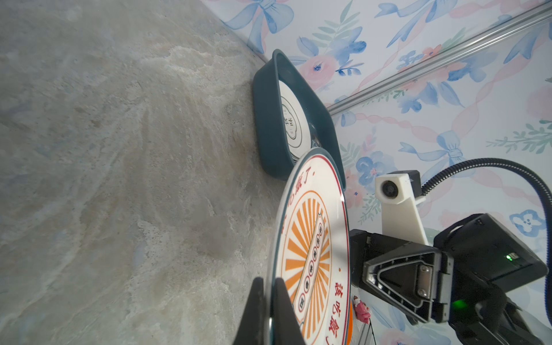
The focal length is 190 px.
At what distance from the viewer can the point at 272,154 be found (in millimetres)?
333

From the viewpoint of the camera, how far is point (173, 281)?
0.627 ft

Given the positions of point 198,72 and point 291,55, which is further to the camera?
point 291,55

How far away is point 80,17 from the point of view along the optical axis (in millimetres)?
178

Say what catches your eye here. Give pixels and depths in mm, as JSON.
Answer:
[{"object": "orange sunburst", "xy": [314, 238], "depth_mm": 165}, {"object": "dark teal plastic bin", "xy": [265, 119], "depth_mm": 345}]

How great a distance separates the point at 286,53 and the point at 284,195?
0.515 metres

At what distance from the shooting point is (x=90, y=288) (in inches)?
5.64

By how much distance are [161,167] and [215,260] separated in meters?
0.119

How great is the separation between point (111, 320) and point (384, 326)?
82.8 centimetres

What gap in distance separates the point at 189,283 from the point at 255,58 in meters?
0.434

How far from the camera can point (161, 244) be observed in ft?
0.624

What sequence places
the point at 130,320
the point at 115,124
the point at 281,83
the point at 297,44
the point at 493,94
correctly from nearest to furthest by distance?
the point at 130,320, the point at 115,124, the point at 281,83, the point at 297,44, the point at 493,94

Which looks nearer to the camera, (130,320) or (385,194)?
(130,320)

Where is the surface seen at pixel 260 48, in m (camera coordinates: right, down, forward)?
(-0.030, -0.296, 0.480)

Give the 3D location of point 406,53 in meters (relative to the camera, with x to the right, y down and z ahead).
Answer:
(0.417, -0.355, 0.598)

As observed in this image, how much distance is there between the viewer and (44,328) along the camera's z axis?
122mm

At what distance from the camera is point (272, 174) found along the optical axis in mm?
364

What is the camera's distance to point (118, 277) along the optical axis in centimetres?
15.8
